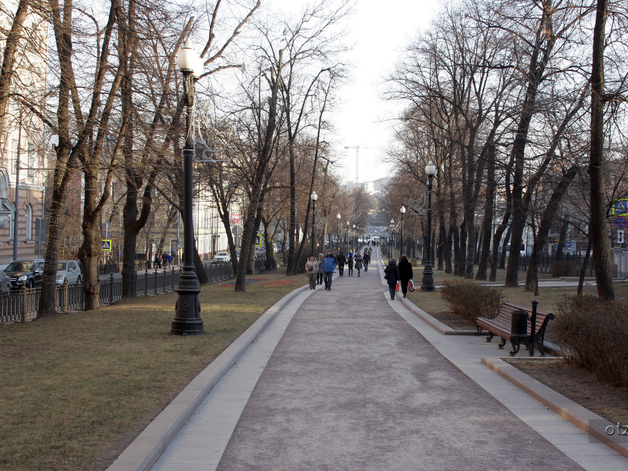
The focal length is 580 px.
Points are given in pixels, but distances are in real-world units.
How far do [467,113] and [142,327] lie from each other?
79.6 ft

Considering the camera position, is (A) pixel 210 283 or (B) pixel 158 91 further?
(A) pixel 210 283

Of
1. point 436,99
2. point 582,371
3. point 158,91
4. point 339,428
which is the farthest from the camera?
point 436,99

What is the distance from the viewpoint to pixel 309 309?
1713cm

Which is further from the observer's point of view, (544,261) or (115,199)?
(115,199)

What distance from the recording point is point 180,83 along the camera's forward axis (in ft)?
56.6

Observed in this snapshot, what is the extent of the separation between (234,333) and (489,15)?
38.6ft

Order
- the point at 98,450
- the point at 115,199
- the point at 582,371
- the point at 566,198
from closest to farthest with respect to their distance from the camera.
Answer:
the point at 98,450, the point at 582,371, the point at 566,198, the point at 115,199

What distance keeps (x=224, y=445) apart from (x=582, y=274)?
50.9ft

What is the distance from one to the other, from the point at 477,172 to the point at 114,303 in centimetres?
1643

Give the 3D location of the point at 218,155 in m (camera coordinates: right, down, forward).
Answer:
(-4.57, -3.83, 27.86)

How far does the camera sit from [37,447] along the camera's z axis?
15.5 ft

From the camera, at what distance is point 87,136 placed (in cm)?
1335

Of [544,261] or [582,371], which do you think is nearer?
[582,371]

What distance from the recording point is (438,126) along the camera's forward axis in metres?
27.1

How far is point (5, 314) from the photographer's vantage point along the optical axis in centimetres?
1457

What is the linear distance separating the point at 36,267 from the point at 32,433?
2959cm

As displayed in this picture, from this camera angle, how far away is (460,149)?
102ft

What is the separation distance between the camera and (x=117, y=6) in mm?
13770

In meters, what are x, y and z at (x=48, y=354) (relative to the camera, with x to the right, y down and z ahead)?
(-3.99, 1.80, 8.78)

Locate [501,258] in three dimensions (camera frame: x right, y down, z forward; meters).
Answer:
(17.23, 2.08, 52.69)

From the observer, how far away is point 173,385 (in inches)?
275

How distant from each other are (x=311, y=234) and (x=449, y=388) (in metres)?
31.1
